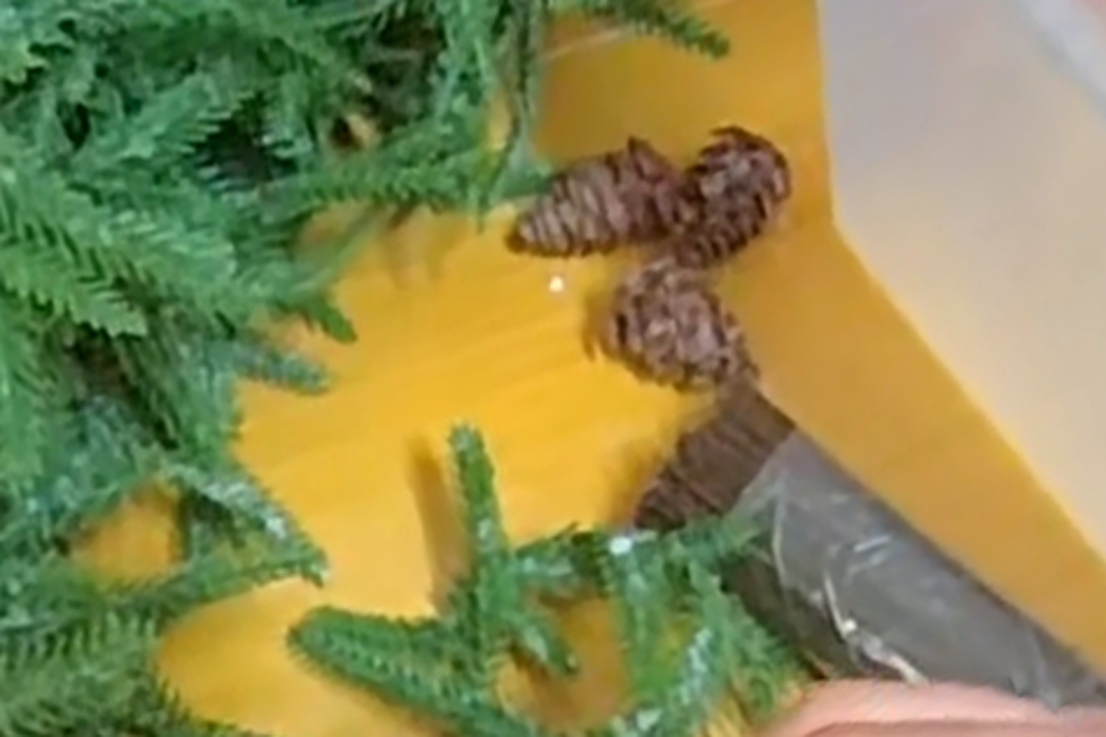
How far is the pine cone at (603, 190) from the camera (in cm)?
42.3
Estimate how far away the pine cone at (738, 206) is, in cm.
42.5
